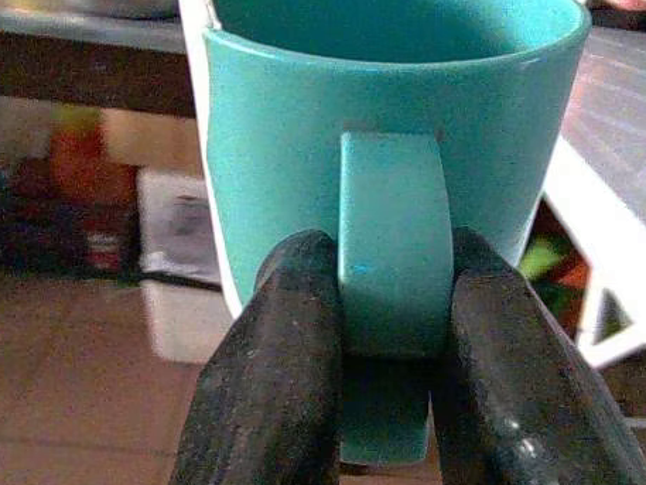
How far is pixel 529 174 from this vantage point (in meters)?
0.114

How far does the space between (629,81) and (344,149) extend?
60.8 centimetres

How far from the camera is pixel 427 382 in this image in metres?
0.079

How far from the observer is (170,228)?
1.033 meters

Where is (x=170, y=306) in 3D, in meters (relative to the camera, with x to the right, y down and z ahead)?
(-0.275, 0.113, 1.027)

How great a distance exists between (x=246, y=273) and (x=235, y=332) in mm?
60

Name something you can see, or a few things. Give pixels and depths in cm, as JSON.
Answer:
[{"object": "teal mug", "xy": [393, 108], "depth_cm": 8.7}]

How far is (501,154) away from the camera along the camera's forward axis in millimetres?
101

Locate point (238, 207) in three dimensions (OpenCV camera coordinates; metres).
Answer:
(-0.018, -0.007, 0.117)

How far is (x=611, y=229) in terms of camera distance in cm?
34.2

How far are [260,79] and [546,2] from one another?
0.275 feet

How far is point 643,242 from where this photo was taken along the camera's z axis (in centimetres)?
31.5

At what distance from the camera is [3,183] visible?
46.52 inches

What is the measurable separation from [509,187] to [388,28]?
7.8cm

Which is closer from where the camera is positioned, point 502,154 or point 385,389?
point 385,389

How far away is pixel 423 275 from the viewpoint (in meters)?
0.072

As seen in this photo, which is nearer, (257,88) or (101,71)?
(257,88)

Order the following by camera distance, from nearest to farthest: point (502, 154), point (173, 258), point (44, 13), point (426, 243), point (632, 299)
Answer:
1. point (426, 243)
2. point (502, 154)
3. point (632, 299)
4. point (44, 13)
5. point (173, 258)
